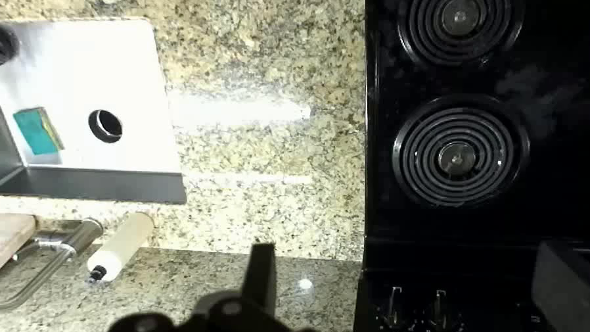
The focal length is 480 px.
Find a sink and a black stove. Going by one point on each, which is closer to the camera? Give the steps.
Sink: pixel (71, 95), depth ≈ 95.0 cm
Black stove: pixel (552, 110), depth ≈ 76.4 cm
Depths: 76.4 < 95.0
Answer: black stove
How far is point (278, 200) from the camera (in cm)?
97.0
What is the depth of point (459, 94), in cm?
77.0
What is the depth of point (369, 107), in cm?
80.4
